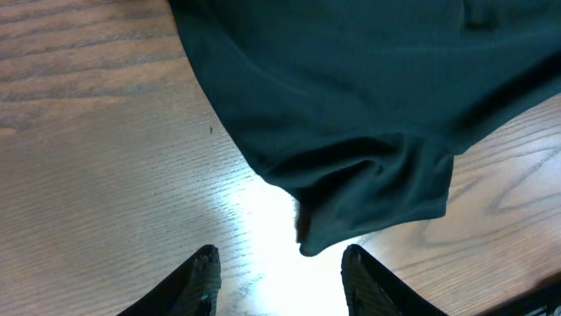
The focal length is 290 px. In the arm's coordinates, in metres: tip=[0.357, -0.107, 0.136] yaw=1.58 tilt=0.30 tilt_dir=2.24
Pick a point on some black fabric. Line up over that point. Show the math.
Black fabric: at (357, 87)
Spot straight below the gripper: (239, 151)
Offset right in the picture ≈ 0.098 m
Offset up in the picture ≈ 0.051 m
Picture right, in the arm's axes = (cos(yaw), sin(yaw)) = (cos(1.58), sin(1.58)) = (-0.009, 1.000)
Picture up, in the arm's axes = (-sin(yaw), cos(yaw)) = (-1.000, -0.009)
Move = offset right · picture right + offset up · picture up = 0.098 · (-0.009, 1.000) + 0.051 · (-1.000, -0.009) = (-0.052, 0.098) m
Goal = tip + move = (0.357, -0.107) + (-0.052, 0.098) = (0.305, -0.009) m
Length of the move = √((-0.052)² + 0.098²) = 0.111 m
Lined up before the move (within 0.02 m)? 0.111 ≥ 0.02, so no
